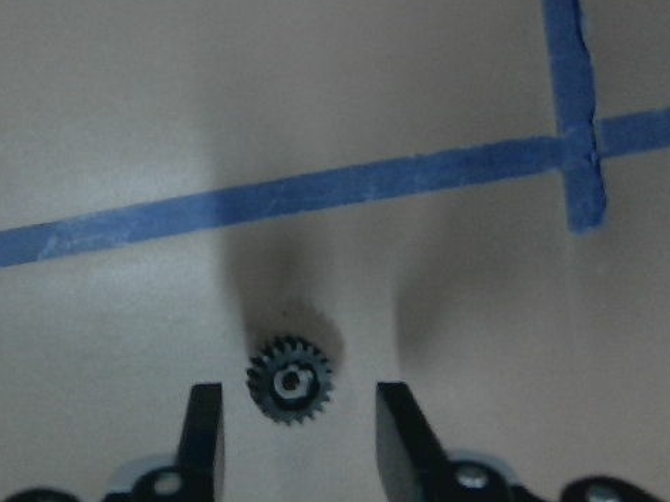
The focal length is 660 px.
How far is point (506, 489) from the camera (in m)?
0.109
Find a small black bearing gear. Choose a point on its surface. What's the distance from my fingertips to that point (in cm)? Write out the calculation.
Where the fingertips would meet: at (298, 423), depth ≈ 16.0 cm
Small black bearing gear: at (290, 376), depth ≈ 17.8 cm
Ahead = object depth - fingertip depth = 17.8 - 16.0 = 1.8 cm
Right of the fingertips ≈ -0.1 cm
Down from the fingertips ≈ -0.6 cm
Total distance = √(ahead² + right² + down²) = √(1.8² + (-0.1)² + (-0.6)²) = 1.9 cm
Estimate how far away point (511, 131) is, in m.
0.164
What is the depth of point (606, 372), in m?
0.173
